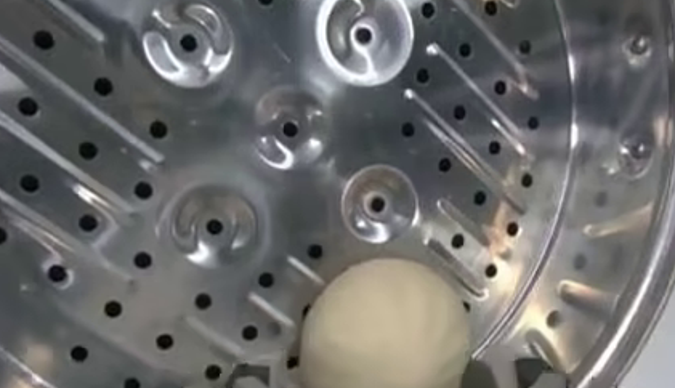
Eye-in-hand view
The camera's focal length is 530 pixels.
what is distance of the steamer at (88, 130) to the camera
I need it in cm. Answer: 21.0 cm, roughly.
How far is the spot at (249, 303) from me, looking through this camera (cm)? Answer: Approximately 23.4 cm.
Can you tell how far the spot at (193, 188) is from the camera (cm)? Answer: The depth is 22.1 cm.
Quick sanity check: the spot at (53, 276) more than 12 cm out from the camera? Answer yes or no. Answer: Yes
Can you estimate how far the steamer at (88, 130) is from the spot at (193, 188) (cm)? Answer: About 4.4 cm, straight-line.
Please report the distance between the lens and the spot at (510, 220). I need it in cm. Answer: 24.8 cm.
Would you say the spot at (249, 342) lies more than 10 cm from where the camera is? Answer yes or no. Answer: Yes
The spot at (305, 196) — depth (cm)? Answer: Roughly 23.2 cm from the viewpoint.
